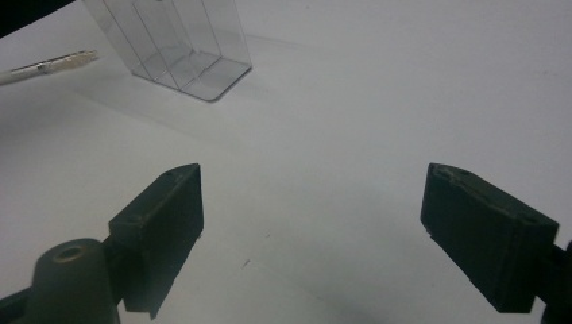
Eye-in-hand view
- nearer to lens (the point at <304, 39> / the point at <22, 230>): the point at <22, 230>
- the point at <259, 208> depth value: 0.18 m
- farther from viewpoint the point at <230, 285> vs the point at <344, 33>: the point at <344, 33>
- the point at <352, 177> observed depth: 0.18 m
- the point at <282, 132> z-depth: 0.22 m
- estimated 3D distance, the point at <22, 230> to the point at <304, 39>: 0.28 m
